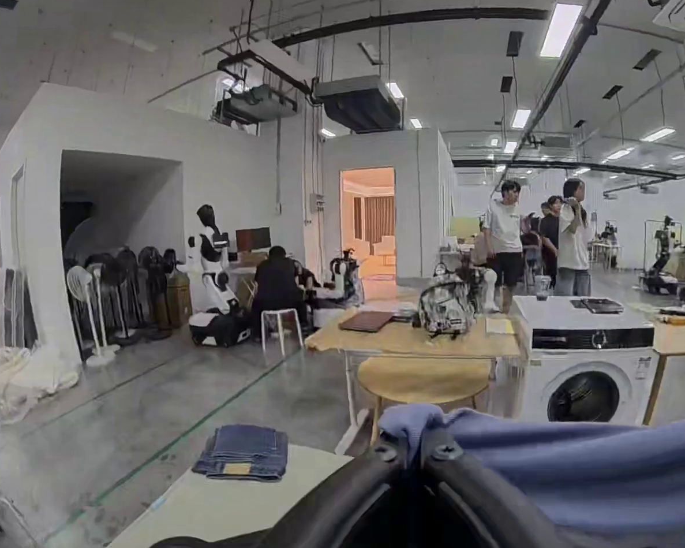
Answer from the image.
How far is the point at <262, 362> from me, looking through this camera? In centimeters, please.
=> 311.1
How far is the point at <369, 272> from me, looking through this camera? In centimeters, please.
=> 693.0
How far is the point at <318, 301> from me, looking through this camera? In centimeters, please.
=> 383.8
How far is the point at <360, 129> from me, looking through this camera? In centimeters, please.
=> 596.6
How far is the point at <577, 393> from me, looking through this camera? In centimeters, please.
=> 110.8
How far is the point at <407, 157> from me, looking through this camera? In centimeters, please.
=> 596.7
